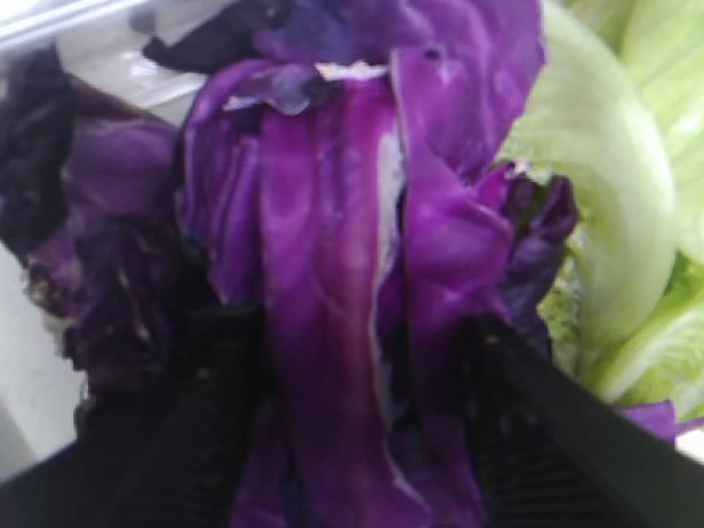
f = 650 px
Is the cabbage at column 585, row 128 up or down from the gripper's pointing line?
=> up
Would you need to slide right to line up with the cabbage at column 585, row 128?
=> yes
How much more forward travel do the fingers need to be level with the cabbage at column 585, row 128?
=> 0.009 m
